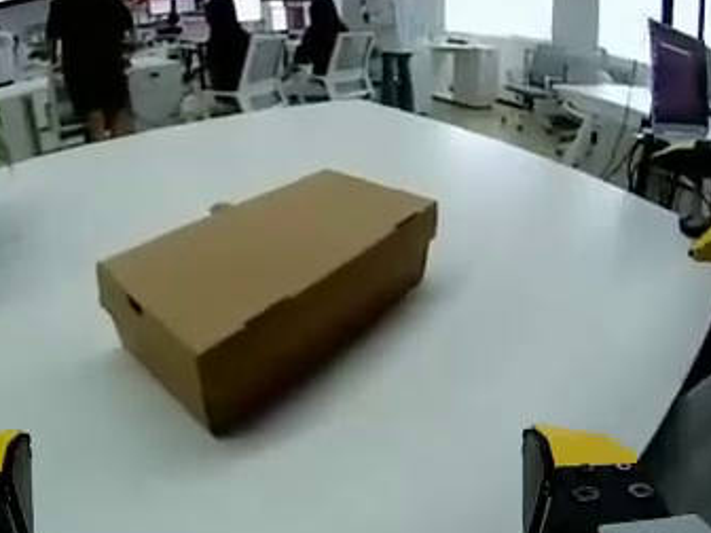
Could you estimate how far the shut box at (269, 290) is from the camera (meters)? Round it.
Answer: 0.32 m
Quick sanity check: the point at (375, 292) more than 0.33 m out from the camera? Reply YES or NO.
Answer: YES
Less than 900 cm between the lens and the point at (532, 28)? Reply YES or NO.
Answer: YES
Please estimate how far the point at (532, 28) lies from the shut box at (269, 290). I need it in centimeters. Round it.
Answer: 549 cm
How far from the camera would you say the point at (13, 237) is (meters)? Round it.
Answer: 0.54 m
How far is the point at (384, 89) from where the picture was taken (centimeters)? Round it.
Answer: 357 cm
